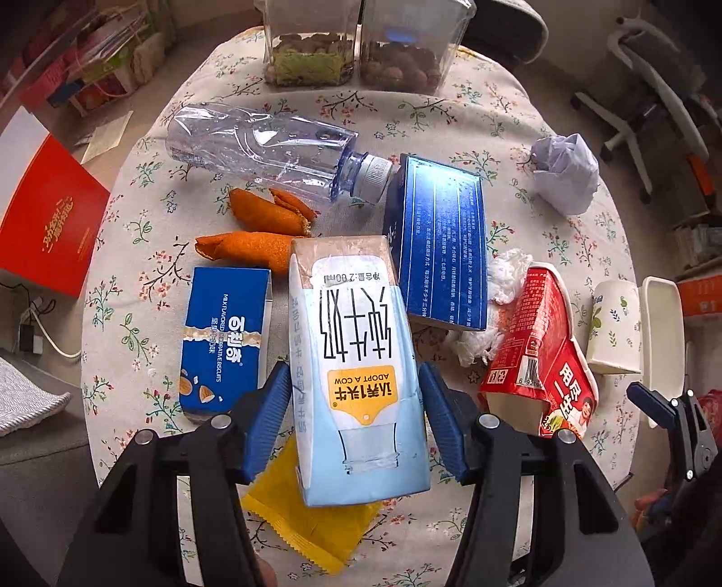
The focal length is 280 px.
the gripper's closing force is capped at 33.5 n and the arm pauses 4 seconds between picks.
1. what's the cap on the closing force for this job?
it's capped at 33.5 n.
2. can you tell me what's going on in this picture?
a black gripper with blue pads is around a carton above a round table with a floral cloth, scattered with empty packaging, a plastic bottle, orange peels and other bits.
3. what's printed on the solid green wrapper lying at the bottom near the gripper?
that wrapper is actually yellow, not green, and no printing on it is clear enough to read.
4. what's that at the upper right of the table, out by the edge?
it's a crumpled ball of white paper.
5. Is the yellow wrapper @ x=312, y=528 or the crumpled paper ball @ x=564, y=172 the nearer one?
yellow wrapper
